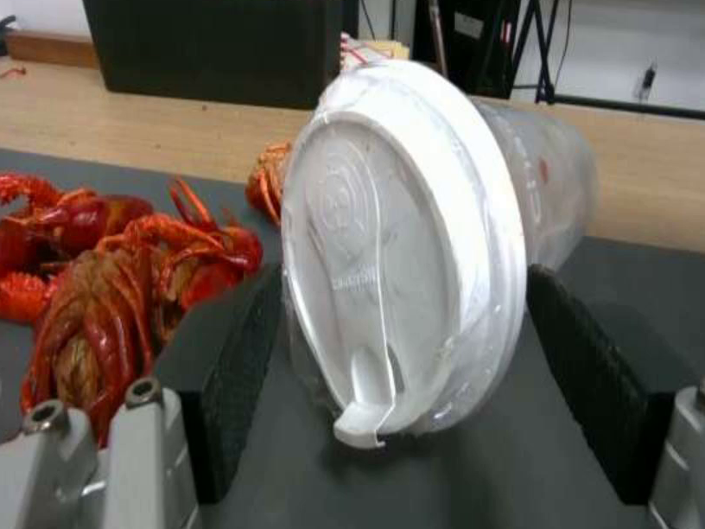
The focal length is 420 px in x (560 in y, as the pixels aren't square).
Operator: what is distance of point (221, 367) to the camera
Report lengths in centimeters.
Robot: About 9.8 centimeters.
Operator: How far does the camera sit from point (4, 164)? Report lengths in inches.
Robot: Depth: 11.9 inches.
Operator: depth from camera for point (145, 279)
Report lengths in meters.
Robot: 0.159 meters.
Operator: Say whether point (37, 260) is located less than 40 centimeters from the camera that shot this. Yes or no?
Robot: yes
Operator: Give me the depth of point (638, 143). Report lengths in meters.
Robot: About 0.365 meters from the camera.
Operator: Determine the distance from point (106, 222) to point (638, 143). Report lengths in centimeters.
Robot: Looks like 41.4 centimeters.
